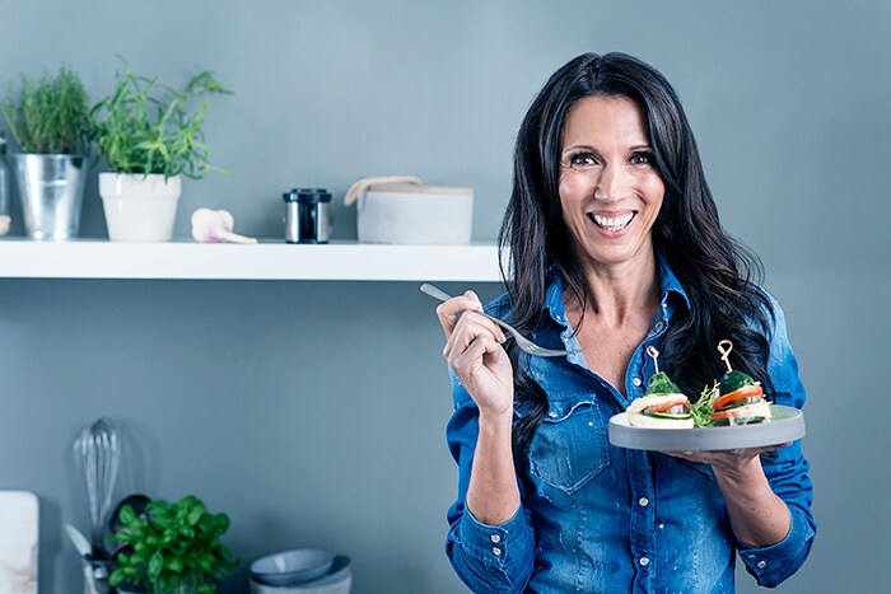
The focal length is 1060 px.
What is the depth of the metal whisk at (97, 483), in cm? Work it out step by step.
Edge pixels: (96, 419), (96, 547)
True span ≈ 21.8 cm
Apparent span = 547 - 419 = 128 px
Distance from the camera = focal length * true span / apparent span = 1060 * 21.8 / 128 = 180.5 cm
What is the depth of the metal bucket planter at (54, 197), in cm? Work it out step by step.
Edge pixels: (49, 154), (49, 240)
True span ≈ 13.6 cm
Apparent span = 240 - 154 = 86 px
Distance from the camera = focal length * true span / apparent span = 1060 * 13.6 / 86 = 167.6 cm
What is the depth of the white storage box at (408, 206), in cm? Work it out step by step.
Edge pixels: (344, 203), (474, 203)
True span ≈ 20.4 cm
Apparent span = 474 - 344 = 130 px
Distance from the camera = focal length * true span / apparent span = 1060 * 20.4 / 130 = 166.3 cm
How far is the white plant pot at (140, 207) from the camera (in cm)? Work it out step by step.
Edge pixels: (98, 190), (181, 190)
True span ≈ 12.9 cm
Apparent span = 181 - 98 = 83 px
Distance from the camera = focal length * true span / apparent span = 1060 * 12.9 / 83 = 164.7 cm
